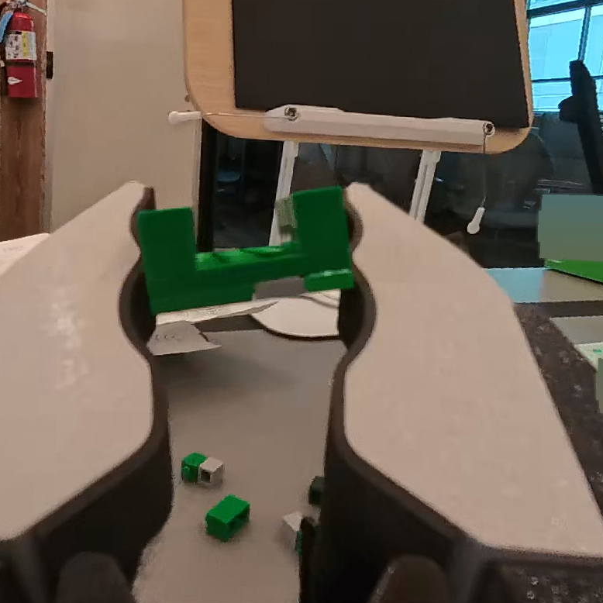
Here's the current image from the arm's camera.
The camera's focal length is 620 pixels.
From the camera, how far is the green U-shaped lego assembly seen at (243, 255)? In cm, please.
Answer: 9.8 centimeters
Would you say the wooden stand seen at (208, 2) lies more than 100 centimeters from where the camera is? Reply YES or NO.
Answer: NO
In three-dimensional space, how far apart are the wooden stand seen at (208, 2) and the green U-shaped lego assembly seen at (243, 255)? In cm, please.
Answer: 43.5 centimeters
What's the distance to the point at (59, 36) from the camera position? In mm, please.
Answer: 3338 millimeters
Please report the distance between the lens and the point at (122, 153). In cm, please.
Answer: 371.5 centimeters
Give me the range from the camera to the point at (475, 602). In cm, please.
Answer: 7.1 centimeters
